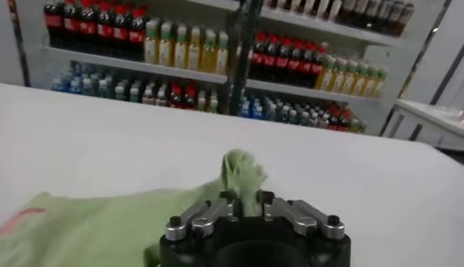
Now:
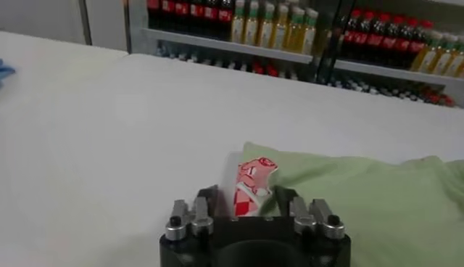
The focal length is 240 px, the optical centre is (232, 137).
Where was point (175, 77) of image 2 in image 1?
[26, 111]
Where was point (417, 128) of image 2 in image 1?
[273, 153]
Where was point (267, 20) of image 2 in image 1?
[180, 42]
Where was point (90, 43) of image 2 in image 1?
out of view
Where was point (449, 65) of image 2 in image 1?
[343, 85]
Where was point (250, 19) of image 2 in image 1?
[163, 41]
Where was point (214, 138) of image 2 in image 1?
[27, 185]
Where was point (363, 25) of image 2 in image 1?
[270, 48]
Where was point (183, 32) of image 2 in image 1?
[91, 52]
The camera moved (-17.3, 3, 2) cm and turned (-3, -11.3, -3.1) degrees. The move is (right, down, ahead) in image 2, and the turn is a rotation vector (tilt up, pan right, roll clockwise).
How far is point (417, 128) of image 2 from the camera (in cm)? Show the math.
Same point in image 1: (273, 153)
Lens distortion: small
With the camera's turn undone = (273, 153) rotated by (3, 11.3, 3.1) degrees = (323, 145)
Shift in x = 323 - 417 = -94 px
Pixels from centre = 323 - 232 = 91 px
Depth = (focal length × move right - pixels from centre × move ahead) / shift = (240 × (-17.3) - 91 × 2) / (-94) = (-4152 - 182) / (-94) = -4334 / (-94) = 46.1 cm
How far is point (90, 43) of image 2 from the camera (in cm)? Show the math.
Same point in image 1: out of view, so can't triangulate
Estimated depth ≈ 190.7 cm
